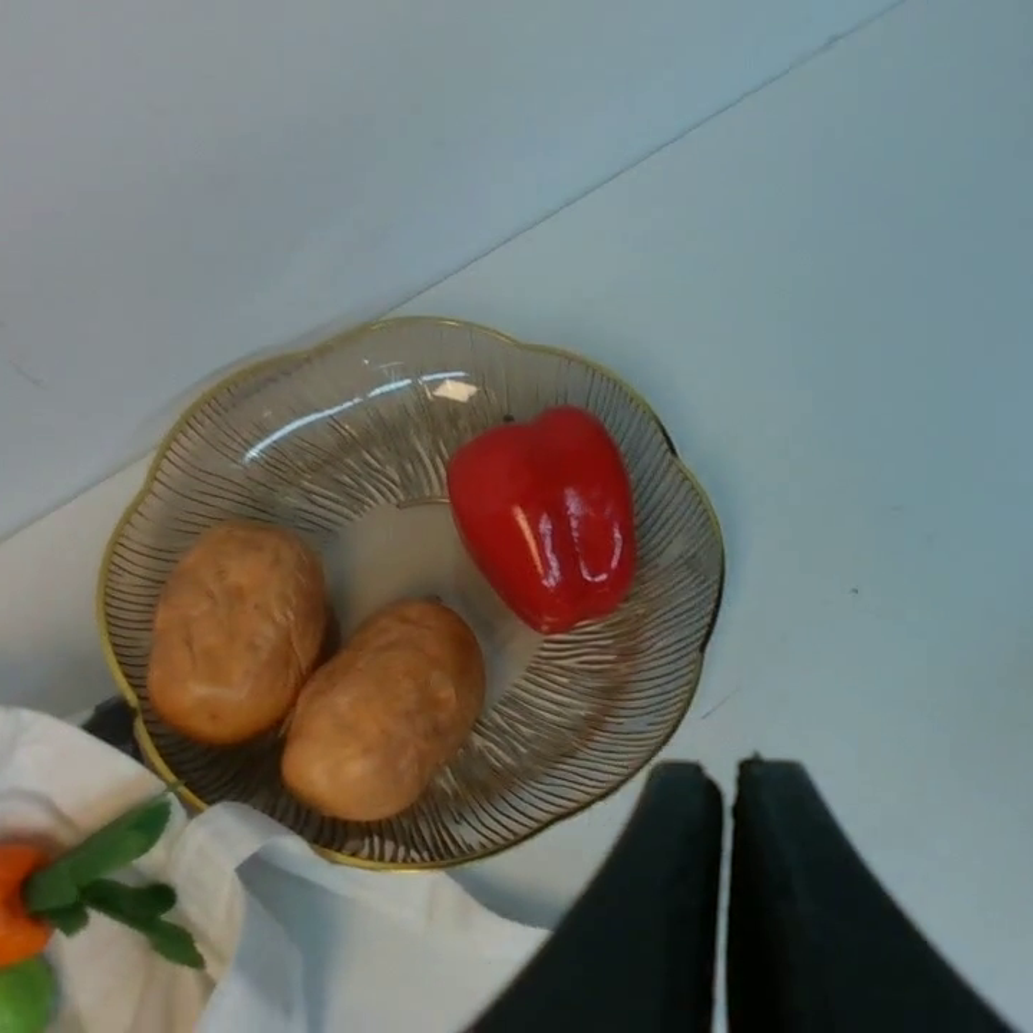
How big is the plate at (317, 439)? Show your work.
Physical size ≈ 24.1 cm
Edge pixels: (128, 509), (697, 679)
Size in pixels = √((697 − 128)² + (679 − 509)²) = 594 px
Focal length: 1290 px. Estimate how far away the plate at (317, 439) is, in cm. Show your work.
Depth = focal length × physical size ÷ size in pixels = 1290 × 24.1 ÷ 594 = 52.3 cm
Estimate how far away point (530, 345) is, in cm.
58.9
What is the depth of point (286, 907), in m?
0.50
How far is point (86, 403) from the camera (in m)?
0.53
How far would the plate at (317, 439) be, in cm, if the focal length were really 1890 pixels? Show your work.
Depth = focal length × physical size ÷ size in pixels = 1890 × 24.1 ÷ 594 = 76.7 cm
